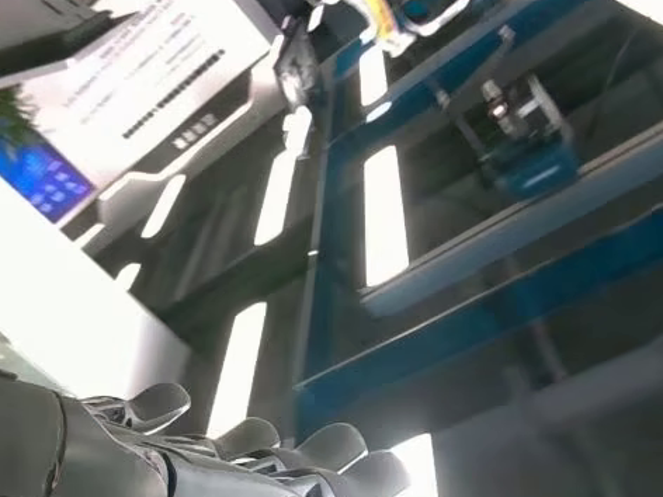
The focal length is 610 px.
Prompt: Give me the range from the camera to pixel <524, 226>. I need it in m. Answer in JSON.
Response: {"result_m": 2.617}

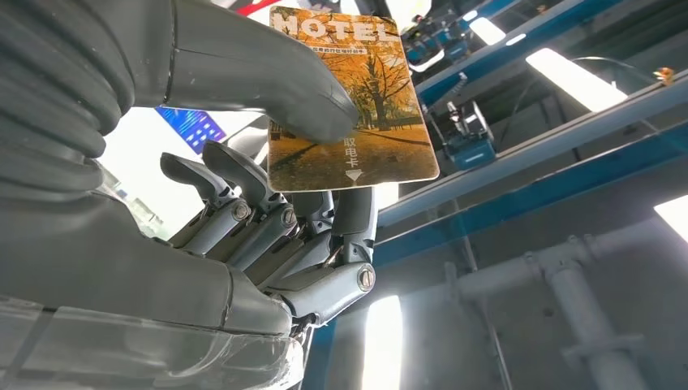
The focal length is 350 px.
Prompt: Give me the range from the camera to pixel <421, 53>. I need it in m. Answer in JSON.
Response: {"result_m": 2.189}

